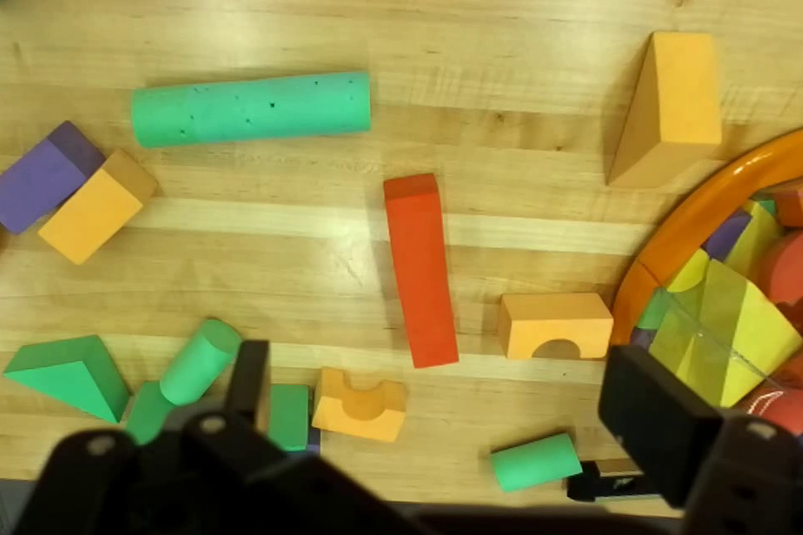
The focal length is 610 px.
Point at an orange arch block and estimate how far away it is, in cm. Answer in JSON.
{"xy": [363, 408], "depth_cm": 52.3}
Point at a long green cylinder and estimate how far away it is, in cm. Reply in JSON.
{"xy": [250, 108], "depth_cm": 38.3}
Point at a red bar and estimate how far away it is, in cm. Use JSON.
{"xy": [423, 274], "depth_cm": 43.9}
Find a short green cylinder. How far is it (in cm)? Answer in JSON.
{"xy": [537, 463], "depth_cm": 57.3}
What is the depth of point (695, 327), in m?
0.433
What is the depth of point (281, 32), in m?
0.390
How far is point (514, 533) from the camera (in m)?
0.090
